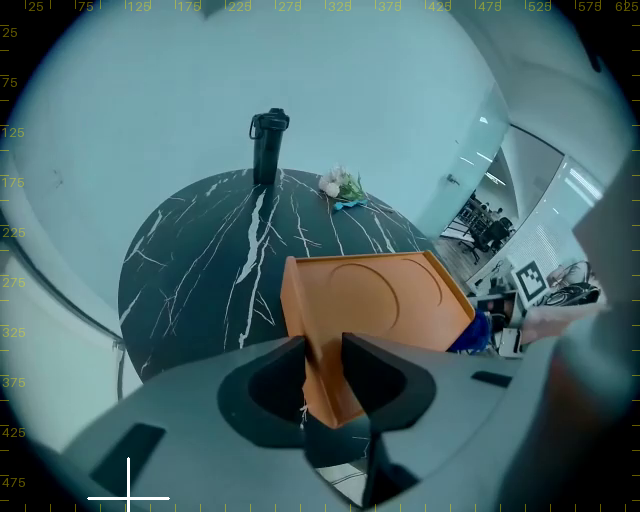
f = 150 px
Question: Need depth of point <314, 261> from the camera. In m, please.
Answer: 0.143

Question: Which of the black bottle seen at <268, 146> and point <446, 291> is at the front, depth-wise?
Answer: point <446, 291>

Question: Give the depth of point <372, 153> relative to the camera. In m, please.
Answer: 1.050

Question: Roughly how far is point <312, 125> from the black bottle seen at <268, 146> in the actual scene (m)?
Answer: 0.772

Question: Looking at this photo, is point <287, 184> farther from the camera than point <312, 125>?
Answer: No

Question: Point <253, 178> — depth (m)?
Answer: 0.414

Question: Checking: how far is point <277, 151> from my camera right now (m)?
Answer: 0.374

